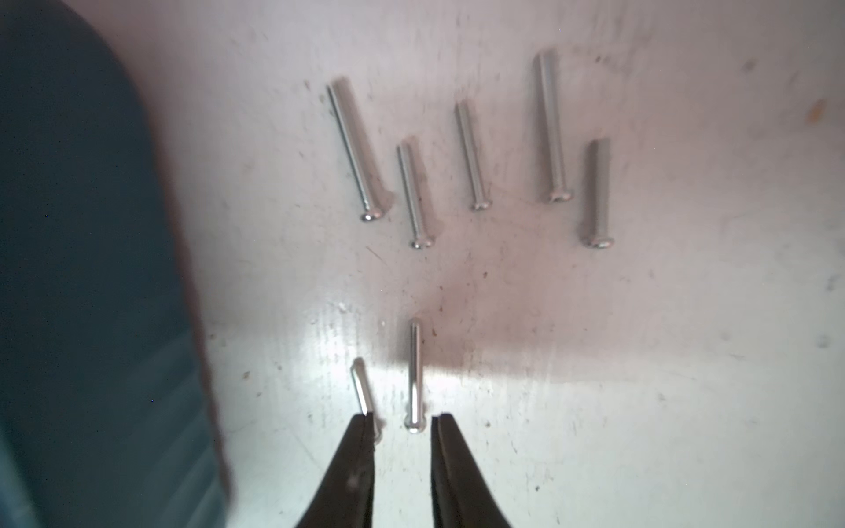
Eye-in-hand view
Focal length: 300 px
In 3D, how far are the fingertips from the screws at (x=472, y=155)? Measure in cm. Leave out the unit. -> 8.7
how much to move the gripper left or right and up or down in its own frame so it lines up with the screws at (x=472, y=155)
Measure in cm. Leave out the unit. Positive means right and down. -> [1.9, -7.4]
